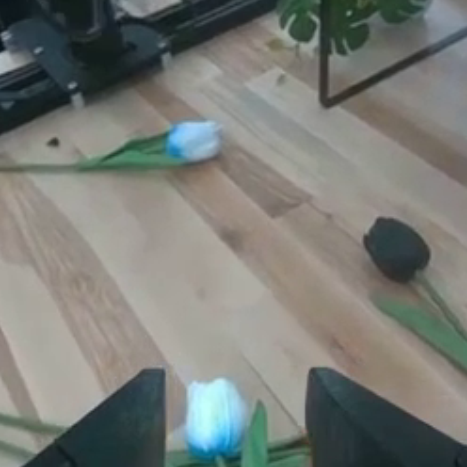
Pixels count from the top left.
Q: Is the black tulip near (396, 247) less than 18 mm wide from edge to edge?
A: no
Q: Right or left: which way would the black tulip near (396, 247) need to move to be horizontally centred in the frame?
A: left
